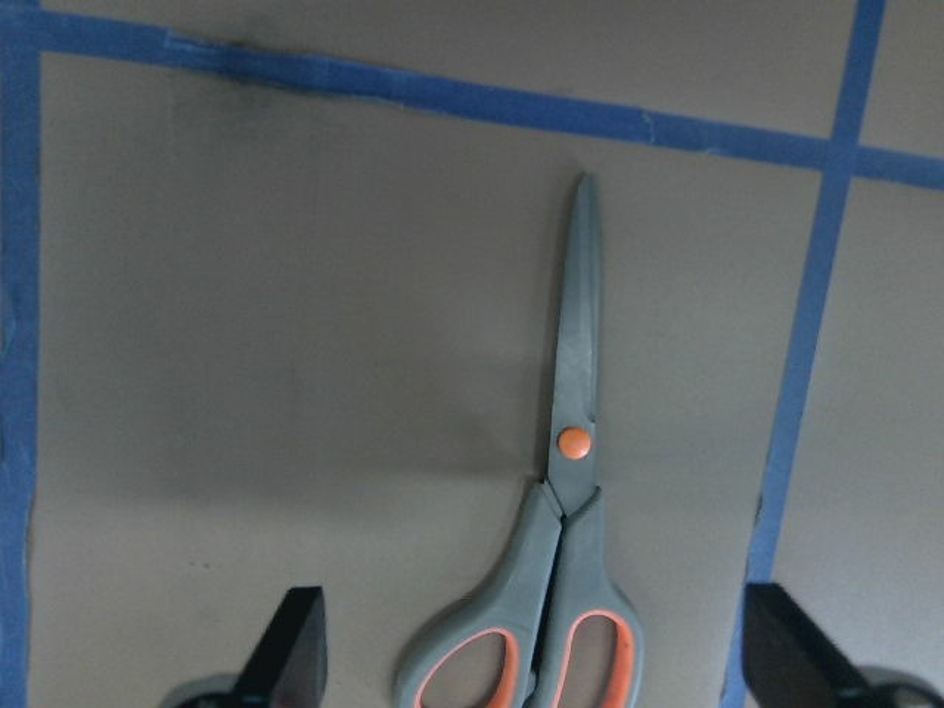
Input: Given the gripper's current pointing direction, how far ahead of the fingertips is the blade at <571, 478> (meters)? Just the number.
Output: 0.060
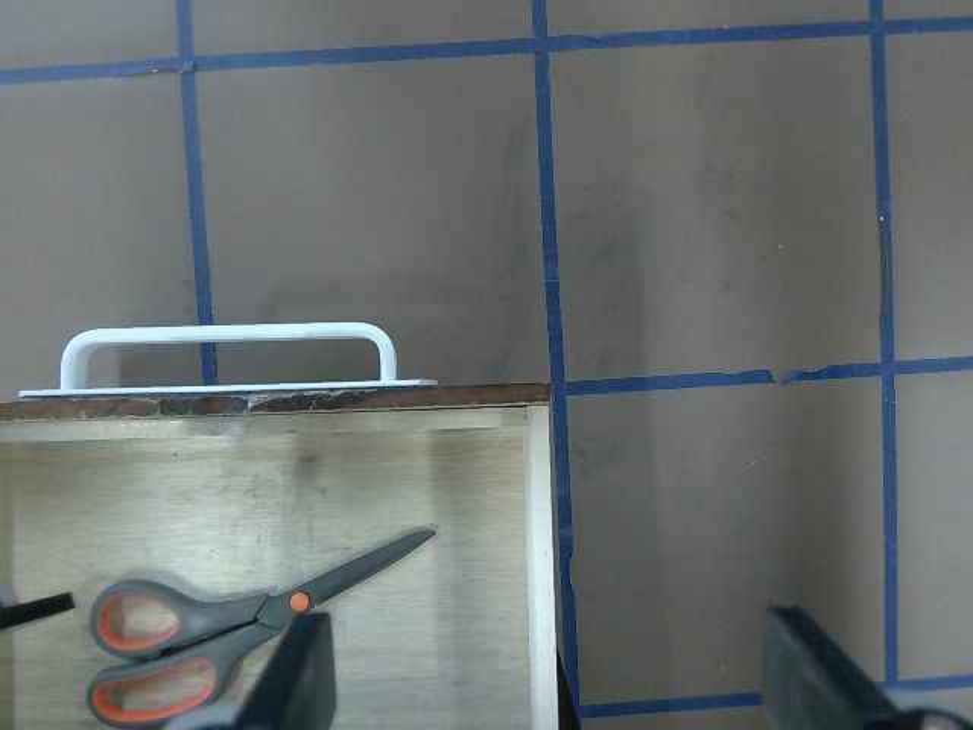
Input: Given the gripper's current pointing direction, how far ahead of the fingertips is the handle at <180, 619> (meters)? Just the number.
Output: 0.208
